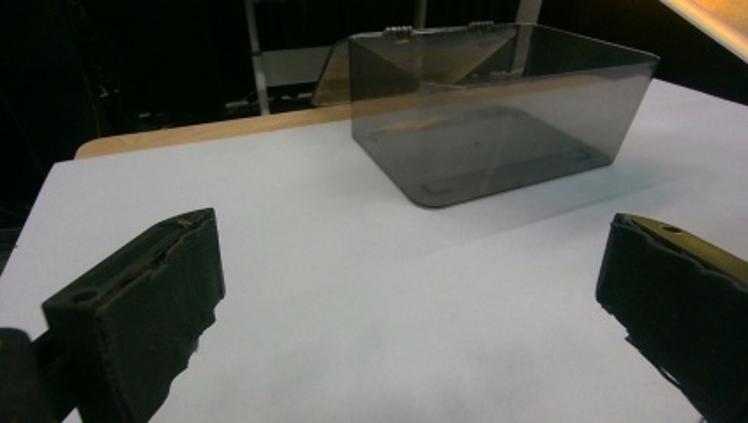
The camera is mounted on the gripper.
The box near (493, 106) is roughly 26 cm across.
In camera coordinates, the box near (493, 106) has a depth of 27 cm.
